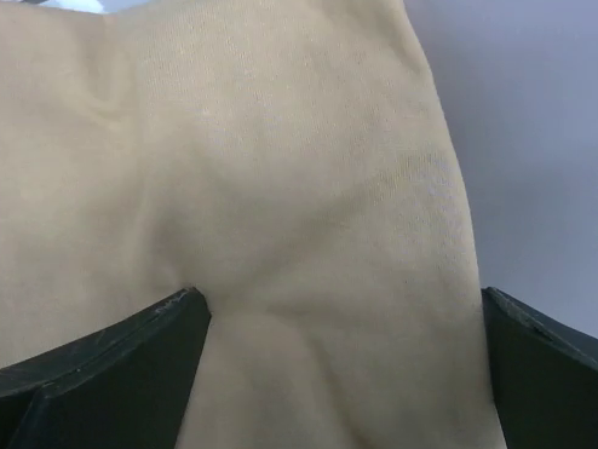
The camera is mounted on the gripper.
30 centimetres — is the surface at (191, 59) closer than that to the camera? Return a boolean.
true
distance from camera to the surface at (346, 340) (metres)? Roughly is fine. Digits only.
0.14
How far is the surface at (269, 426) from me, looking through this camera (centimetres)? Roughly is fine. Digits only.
15
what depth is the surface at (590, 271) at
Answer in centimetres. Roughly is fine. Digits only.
16
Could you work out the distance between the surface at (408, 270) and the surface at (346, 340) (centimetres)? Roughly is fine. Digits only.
3
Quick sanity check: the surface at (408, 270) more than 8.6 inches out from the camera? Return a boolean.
false
